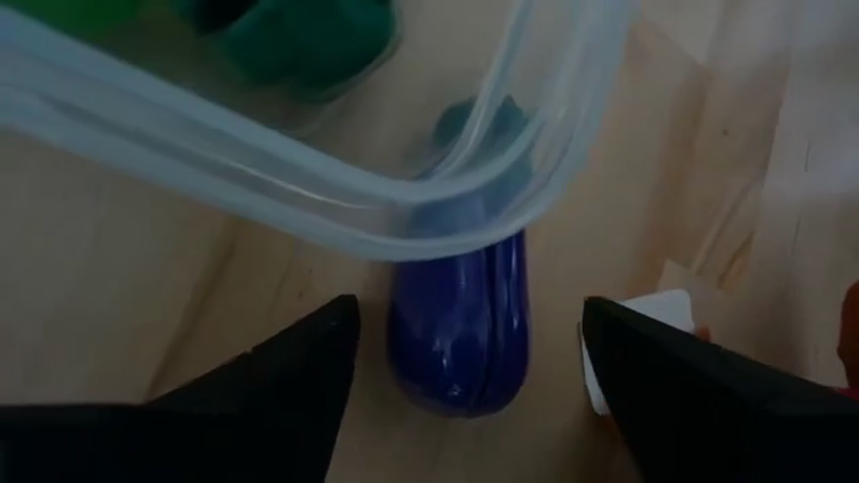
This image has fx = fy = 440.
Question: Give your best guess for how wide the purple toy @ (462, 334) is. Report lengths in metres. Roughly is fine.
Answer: 0.03

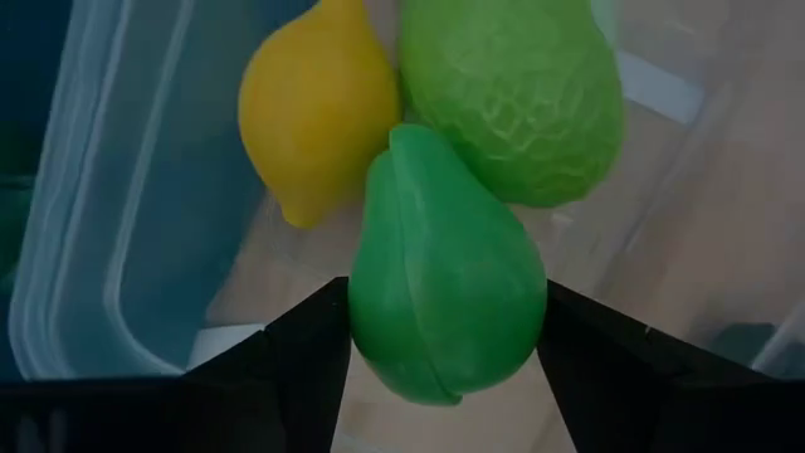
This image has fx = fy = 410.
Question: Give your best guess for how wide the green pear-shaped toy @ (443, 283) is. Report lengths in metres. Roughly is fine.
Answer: 0.04

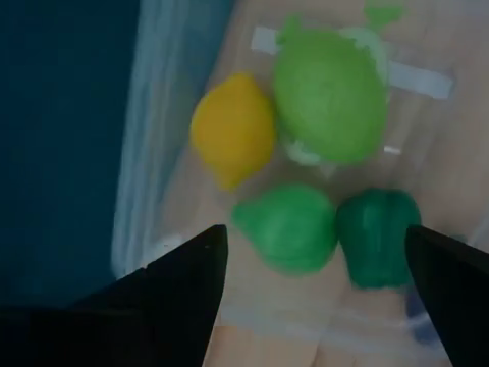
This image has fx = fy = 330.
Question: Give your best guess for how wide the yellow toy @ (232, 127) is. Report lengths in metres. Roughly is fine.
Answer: 0.04

